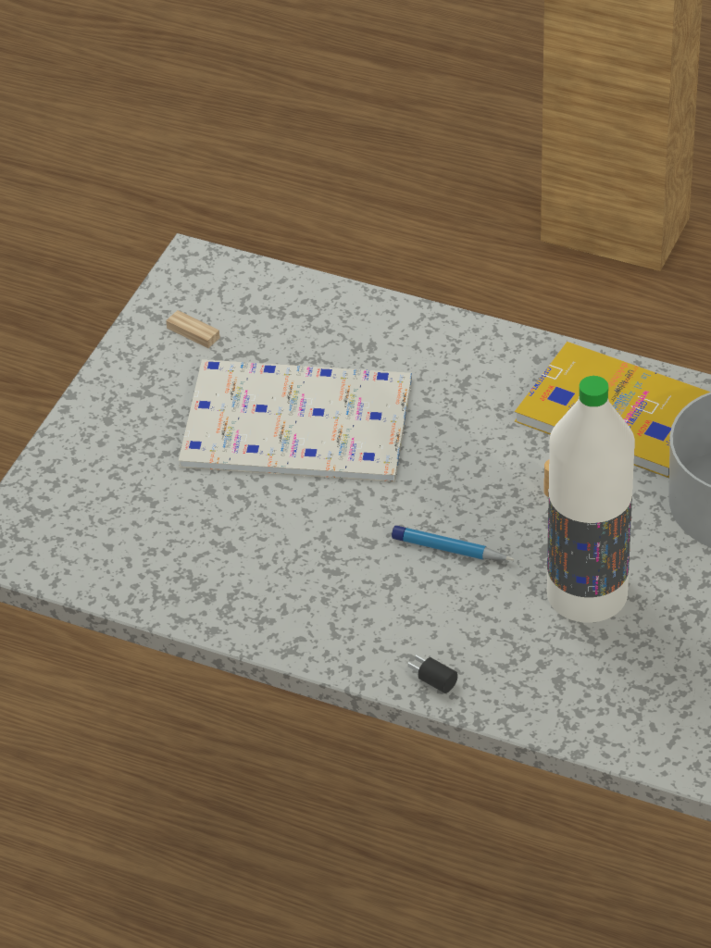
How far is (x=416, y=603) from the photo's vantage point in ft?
11.17

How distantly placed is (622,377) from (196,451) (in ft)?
1.64

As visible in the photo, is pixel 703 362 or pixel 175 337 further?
pixel 703 362

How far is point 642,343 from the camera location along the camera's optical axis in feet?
16.38

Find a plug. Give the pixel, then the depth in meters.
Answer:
(435,674), 3.302 meters

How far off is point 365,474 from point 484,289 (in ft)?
5.26

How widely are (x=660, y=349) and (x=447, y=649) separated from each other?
171.7 cm

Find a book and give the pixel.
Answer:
[296, 420]

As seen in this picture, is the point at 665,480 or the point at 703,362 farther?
the point at 703,362

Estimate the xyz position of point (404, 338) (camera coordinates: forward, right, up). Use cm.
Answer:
(370.5, 5.8, 16.1)

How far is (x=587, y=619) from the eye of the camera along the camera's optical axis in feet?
11.07

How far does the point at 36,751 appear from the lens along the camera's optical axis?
443.5cm

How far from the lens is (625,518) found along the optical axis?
3.29 metres

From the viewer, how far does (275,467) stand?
11.634ft

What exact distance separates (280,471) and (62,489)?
9.74 inches

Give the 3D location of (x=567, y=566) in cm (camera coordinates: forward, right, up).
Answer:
(332.5, 22.5, -9.8)

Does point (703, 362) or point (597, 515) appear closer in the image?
point (597, 515)

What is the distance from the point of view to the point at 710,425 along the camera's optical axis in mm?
3518

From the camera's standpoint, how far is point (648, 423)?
140.42 inches
